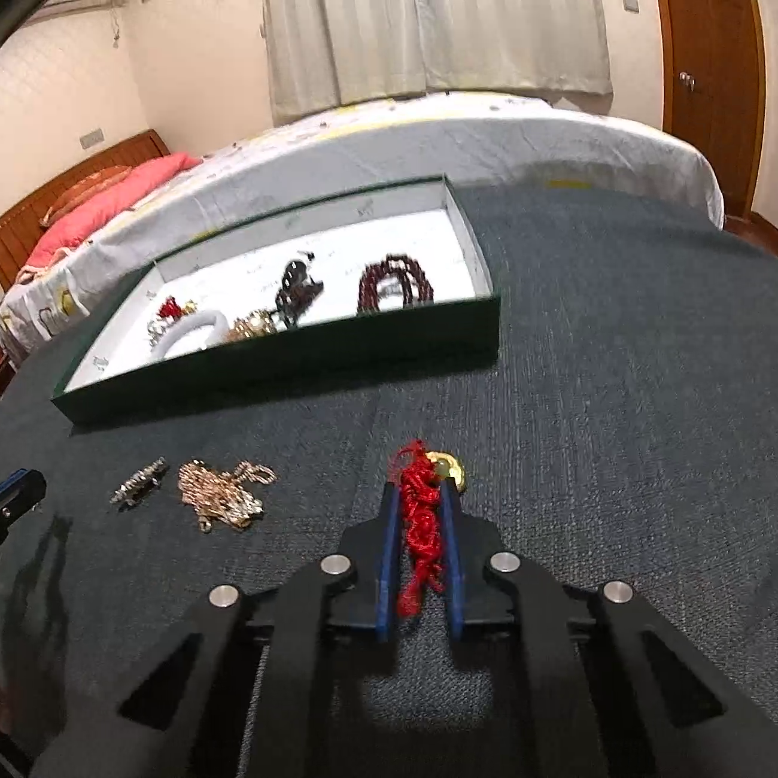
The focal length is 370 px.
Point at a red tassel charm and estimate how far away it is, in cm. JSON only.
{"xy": [417, 479], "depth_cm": 12.6}
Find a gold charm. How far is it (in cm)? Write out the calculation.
Location: (447, 465)
Opposite edges: (428, 451), (466, 481)
Apparent span = sqrt((466 - 428)^2 + (481 - 451)^2) = 48 px
True span: about 1.9 cm
Distance = focal length * true span / apparent span = 370 * 1.9 / 48 = 14.6 cm
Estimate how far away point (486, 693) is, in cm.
8.5
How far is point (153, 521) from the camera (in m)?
0.14
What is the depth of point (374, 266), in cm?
21.1
